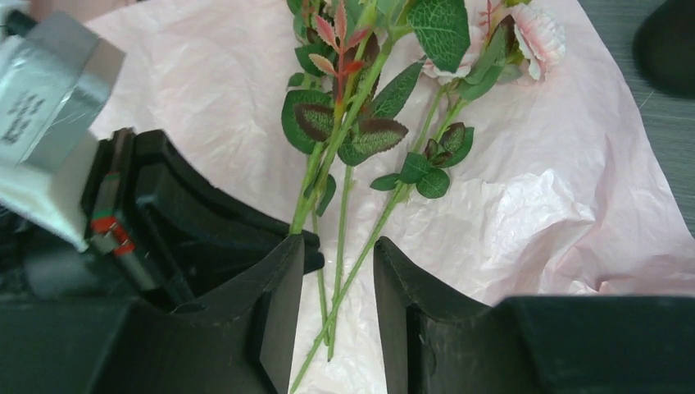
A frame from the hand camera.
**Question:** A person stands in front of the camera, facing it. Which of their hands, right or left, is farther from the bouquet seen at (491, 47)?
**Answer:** right

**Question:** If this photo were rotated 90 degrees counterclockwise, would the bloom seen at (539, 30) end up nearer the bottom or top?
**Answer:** top

